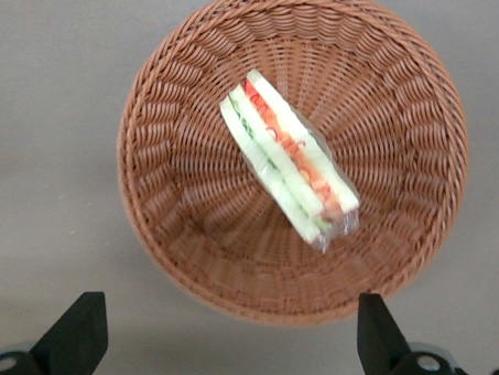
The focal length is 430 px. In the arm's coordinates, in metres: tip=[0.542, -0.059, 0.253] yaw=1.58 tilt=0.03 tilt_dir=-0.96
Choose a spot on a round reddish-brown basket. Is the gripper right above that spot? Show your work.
Round reddish-brown basket: at (346, 62)
Where the gripper would land: (258, 173)
Offset right in the image ≈ 0.080 m
Offset up in the image ≈ 0.099 m
Image right, in the arm's axes = (cos(yaw), sin(yaw)) = (cos(1.58), sin(1.58)) = (-0.009, 1.000)
Image up, in the arm's axes = (-sin(yaw), cos(yaw)) = (-1.000, -0.009)
Move = offset right × image right + offset up × image up = 0.080 × (-0.009, 1.000) + 0.099 × (-1.000, -0.009) = (-0.100, 0.079) m
New position = tip + move = (0.542, -0.059) + (-0.100, 0.079) = (0.442, 0.020) m
Length of the move = √((-0.100)² + 0.079²) = 0.127 m
Lined up (within 0.02 m)? 0.127 ≥ 0.02, so no
